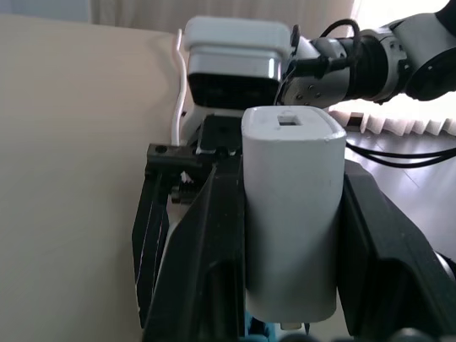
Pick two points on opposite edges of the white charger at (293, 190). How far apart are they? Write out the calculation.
True size ~ 5.3 cm
Opposite edges: (293, 105), (293, 326)
Size in pixels = 326 - 105 = 221 px
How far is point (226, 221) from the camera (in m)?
0.066
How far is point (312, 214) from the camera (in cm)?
7.0
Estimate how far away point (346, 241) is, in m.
0.069
